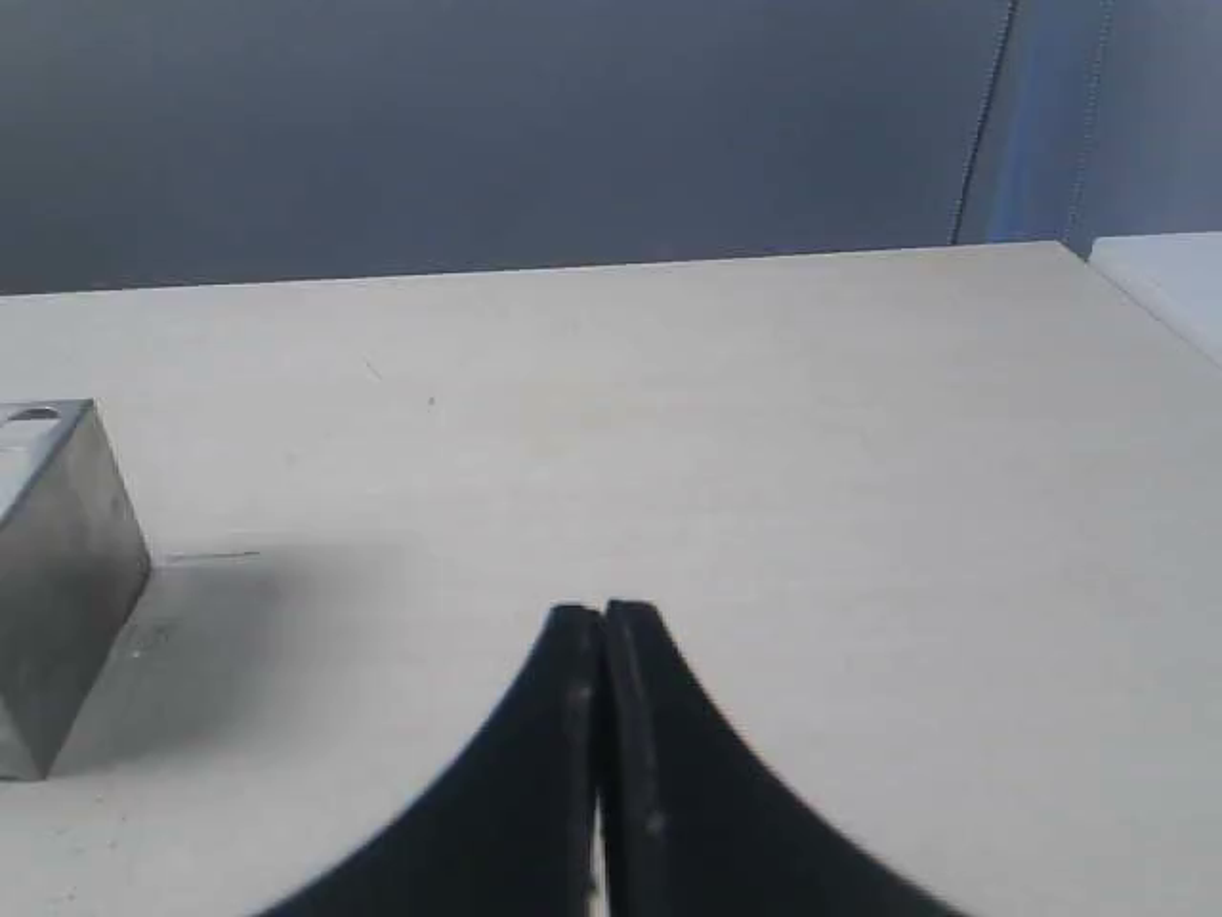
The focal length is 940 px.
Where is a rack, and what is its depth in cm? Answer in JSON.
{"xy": [58, 574], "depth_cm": 33.7}
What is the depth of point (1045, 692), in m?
0.343
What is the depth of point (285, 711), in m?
0.346
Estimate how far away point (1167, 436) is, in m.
0.474
